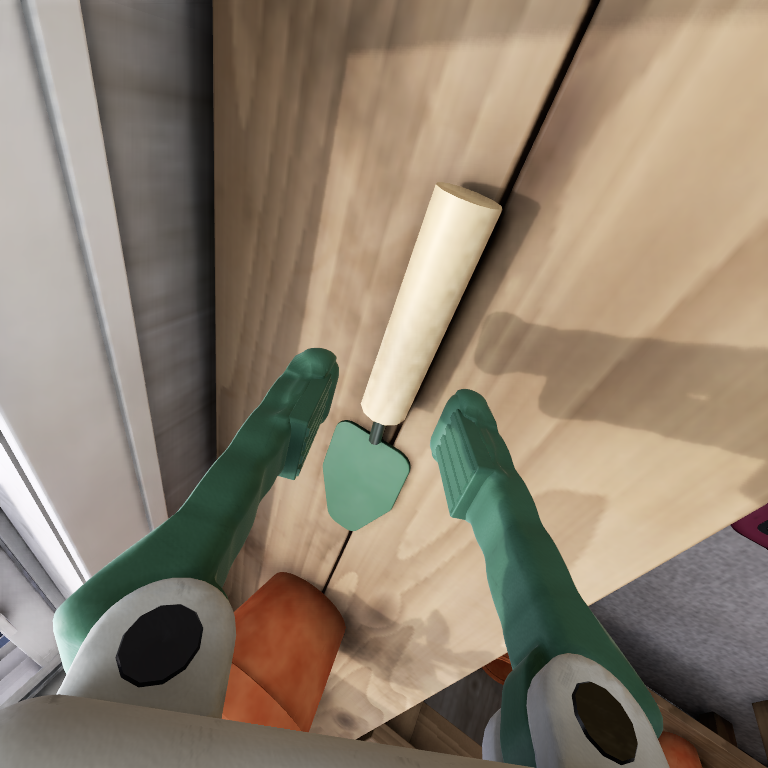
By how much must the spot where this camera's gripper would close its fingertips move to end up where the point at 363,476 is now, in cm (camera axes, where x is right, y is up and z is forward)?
(-1.5, -5.6, 11.5)

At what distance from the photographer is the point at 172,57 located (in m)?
0.170

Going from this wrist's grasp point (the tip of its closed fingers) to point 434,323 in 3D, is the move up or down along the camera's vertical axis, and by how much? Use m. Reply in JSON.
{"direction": "up", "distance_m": 0.033}

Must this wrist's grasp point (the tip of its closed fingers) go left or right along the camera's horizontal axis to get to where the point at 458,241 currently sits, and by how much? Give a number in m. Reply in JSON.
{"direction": "right", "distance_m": 0.025}

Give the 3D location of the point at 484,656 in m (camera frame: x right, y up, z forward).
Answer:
(0.081, -0.221, 0.293)

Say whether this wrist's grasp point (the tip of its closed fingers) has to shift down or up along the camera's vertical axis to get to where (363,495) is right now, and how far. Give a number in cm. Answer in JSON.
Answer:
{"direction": "down", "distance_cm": 7.3}

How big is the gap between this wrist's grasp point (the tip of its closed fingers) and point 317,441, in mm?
139

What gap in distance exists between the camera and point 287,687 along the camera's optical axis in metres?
0.309

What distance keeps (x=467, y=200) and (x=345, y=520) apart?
0.245 metres

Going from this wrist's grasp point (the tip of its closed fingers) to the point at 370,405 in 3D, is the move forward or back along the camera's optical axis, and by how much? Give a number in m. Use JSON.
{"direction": "forward", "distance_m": 0.050}

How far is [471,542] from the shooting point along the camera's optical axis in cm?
23.6

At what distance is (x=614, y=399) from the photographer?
153mm

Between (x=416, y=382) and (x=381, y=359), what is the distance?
0.066ft

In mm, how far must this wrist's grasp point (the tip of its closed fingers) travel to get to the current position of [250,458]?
63

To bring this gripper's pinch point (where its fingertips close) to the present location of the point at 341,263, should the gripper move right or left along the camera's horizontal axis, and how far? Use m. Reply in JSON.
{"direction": "left", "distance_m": 0.023}

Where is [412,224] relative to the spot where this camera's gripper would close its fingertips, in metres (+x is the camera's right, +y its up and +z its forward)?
(0.011, 0.077, 0.022)

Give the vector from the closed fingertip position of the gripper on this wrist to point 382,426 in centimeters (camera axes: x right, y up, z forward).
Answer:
(-0.2, -1.6, 7.1)

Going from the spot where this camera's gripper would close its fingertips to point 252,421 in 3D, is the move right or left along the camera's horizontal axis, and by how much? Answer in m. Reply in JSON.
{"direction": "left", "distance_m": 0.034}

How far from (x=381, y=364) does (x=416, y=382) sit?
0.019m

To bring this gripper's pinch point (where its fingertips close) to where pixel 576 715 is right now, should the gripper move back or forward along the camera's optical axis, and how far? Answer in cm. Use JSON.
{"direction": "back", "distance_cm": 8.2}
